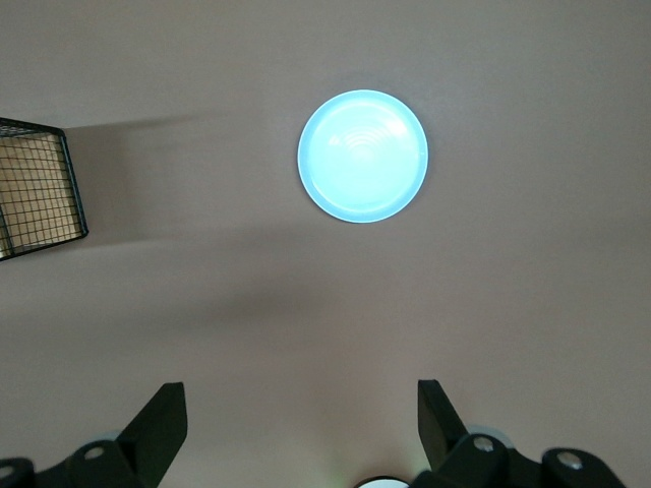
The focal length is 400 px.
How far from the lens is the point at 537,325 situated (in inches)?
24.64

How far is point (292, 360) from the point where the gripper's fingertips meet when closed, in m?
0.488

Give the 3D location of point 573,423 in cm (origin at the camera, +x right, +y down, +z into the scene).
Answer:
(41.5, 30.2, 66.1)

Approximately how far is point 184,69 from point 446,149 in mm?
388

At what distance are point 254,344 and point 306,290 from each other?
4.83 inches

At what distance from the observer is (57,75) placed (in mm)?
546

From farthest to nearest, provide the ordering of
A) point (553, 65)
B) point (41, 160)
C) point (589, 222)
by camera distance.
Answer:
point (589, 222) → point (553, 65) → point (41, 160)

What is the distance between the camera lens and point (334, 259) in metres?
0.602

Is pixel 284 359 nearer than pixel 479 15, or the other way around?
pixel 479 15

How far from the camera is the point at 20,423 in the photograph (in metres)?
0.650

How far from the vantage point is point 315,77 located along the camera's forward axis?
1.807 ft

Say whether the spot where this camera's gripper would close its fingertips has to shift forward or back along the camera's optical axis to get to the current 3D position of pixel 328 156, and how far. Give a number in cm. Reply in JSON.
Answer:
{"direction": "forward", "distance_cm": 40.7}

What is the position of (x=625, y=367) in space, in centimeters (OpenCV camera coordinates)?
(48.9, 20.1, 64.2)

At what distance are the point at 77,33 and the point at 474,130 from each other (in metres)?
0.571

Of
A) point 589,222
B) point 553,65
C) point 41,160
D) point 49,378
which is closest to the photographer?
point 41,160

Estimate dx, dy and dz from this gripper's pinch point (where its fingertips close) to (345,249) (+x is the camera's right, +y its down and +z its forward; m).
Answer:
(0.037, -0.054, 0.436)

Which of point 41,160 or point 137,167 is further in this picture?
point 137,167

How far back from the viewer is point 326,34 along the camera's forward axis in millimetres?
540

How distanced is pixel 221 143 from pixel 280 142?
85 mm

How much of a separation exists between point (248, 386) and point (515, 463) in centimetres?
59.6

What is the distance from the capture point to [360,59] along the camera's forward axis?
54.7 centimetres

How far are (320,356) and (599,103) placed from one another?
56.0cm

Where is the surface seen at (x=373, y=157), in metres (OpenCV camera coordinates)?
(0.066, -0.128, 0.571)

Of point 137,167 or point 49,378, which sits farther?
point 49,378

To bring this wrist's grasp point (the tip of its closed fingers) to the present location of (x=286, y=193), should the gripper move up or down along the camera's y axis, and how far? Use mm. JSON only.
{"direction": "up", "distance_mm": 137}

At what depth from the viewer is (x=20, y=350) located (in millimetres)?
625

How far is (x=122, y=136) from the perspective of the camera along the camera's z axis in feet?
1.849
